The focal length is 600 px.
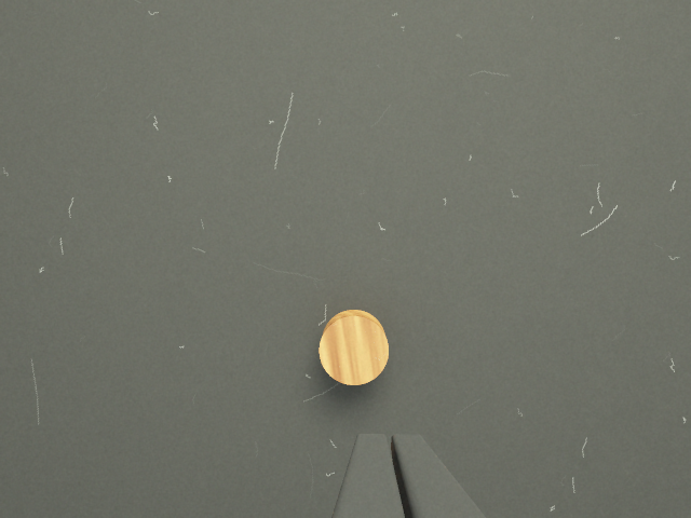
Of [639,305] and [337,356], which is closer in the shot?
[337,356]

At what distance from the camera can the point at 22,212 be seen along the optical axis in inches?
13.01

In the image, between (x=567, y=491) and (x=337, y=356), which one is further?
(x=567, y=491)

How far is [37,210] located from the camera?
33.0cm

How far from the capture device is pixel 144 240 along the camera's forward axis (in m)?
0.33

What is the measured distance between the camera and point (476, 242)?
1.076ft

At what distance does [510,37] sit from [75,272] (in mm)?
272

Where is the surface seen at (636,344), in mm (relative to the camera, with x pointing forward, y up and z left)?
(329, -47, -161)

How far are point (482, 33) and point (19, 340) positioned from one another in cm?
30.7

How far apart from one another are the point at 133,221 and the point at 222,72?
0.314 ft

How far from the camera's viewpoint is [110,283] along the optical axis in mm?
332

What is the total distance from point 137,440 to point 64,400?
0.05m

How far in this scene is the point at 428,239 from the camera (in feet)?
1.08

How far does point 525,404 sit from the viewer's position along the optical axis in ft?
1.09

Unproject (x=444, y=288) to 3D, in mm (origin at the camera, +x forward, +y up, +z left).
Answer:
(329, -16, -55)

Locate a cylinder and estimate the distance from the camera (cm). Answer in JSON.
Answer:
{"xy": [353, 348], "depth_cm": 30.5}

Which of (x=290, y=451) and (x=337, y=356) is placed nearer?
(x=337, y=356)

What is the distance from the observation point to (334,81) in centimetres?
32.5
